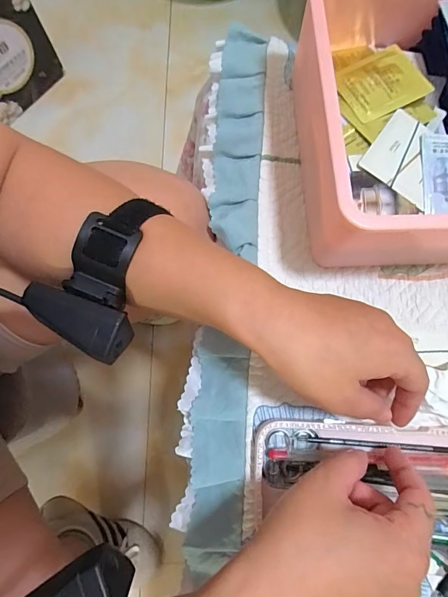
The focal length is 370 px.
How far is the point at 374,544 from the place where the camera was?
7.62 inches

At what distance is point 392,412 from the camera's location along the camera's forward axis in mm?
268

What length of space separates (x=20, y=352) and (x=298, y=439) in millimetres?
332

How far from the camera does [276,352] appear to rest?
0.212 metres

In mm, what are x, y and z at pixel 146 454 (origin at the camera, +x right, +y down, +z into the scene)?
(-153, 307, 735)

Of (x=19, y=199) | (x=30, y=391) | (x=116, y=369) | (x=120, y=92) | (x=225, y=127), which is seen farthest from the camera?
(x=120, y=92)

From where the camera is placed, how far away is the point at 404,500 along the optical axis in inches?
8.64

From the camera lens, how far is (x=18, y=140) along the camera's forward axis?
25.9 cm

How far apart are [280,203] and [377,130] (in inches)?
3.78

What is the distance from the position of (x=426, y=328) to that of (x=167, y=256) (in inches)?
8.84

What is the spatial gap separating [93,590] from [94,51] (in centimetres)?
116.4

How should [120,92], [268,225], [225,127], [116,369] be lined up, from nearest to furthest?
[268,225] → [225,127] → [116,369] → [120,92]

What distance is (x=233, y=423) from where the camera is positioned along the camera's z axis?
0.298 meters

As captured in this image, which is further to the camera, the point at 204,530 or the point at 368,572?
the point at 204,530

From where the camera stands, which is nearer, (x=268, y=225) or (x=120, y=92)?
(x=268, y=225)

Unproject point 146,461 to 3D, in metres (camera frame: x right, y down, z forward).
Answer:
(-0.151, 0.320, 0.730)

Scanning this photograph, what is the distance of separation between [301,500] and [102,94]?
3.266 feet

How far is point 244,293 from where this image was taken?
0.691 ft

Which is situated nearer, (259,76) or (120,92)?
(259,76)

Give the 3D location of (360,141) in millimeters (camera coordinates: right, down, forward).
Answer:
(111, -127, 303)

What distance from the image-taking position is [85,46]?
98.9 cm

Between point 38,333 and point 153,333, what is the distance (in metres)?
0.401

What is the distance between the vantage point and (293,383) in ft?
0.714
